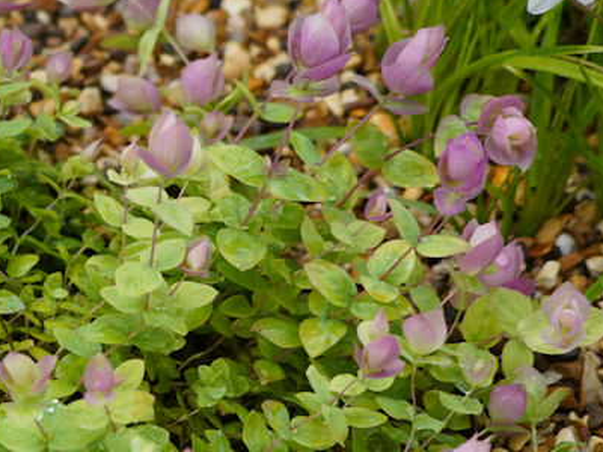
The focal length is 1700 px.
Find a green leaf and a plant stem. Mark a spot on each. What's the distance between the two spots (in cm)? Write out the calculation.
Green leaf: pixel (297, 187), depth ~ 54.7 cm
Plant stem: pixel (156, 225), depth ~ 50.8 cm
Difference in the image plane ~ 4.3 cm
Depth difference = 54.7 - 50.8 = 3.9 cm
Distance = sqrt(difference in the image plane**2 + depth difference**2) = sqrt(4.3**2 + 3.9**2) = 5.8 cm
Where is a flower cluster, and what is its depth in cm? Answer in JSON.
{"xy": [475, 152], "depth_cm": 52.1}
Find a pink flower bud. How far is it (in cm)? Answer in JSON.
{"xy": [320, 41], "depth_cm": 51.5}
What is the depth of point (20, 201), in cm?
62.4
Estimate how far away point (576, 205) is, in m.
0.683
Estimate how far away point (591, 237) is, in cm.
66.9
